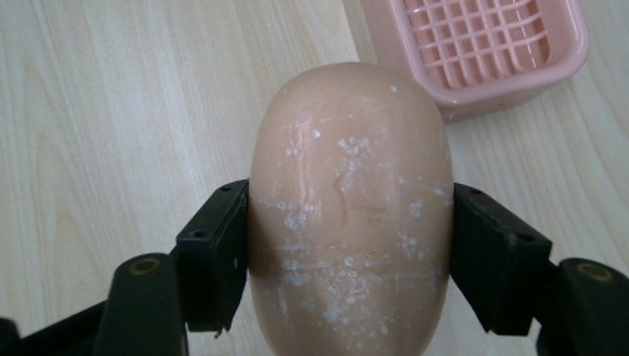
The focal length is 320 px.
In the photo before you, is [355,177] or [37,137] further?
[37,137]

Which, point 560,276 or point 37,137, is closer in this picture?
point 560,276

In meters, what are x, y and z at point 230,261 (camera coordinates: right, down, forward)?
(-0.018, 0.018, 0.072)

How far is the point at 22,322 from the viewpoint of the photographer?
165 mm

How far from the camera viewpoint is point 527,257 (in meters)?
0.061

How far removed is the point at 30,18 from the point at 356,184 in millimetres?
215

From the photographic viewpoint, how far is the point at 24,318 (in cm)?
16.5

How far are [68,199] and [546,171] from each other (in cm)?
25.4

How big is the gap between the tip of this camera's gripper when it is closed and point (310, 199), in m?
0.045

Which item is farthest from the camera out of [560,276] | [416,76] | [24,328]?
[24,328]

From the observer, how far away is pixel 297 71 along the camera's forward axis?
0.571 feet

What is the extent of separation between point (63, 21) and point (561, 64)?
0.823 ft

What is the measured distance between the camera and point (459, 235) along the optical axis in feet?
0.260

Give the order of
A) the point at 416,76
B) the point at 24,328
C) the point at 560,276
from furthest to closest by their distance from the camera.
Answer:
the point at 24,328
the point at 416,76
the point at 560,276

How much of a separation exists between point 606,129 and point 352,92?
18.0 cm

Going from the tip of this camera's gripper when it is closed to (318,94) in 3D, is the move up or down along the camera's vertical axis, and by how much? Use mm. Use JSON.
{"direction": "up", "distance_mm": 27}

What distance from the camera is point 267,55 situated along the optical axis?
0.573ft

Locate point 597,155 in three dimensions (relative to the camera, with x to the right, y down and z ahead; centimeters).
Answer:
(15.2, -1.3, 17.1)

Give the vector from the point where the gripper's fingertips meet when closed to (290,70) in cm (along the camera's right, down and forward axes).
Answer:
(-2.2, -6.7, 6.2)

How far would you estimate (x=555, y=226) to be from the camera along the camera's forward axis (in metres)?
0.169

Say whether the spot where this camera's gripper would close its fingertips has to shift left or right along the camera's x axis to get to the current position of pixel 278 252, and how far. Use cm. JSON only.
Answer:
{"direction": "left", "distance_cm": 1.7}

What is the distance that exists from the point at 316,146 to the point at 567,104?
0.175m

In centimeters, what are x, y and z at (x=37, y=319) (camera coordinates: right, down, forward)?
(-14.2, 7.3, 16.5)

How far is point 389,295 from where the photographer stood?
6.8 centimetres

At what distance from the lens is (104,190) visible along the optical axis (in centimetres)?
17.0

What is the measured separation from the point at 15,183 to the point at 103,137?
0.169 feet

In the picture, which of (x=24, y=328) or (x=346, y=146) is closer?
(x=346, y=146)
